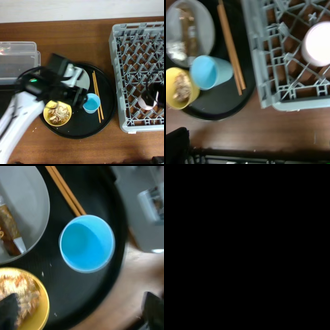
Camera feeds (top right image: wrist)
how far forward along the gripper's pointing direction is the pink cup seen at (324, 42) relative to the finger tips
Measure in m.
approx. 0.154 m

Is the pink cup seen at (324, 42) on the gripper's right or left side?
right

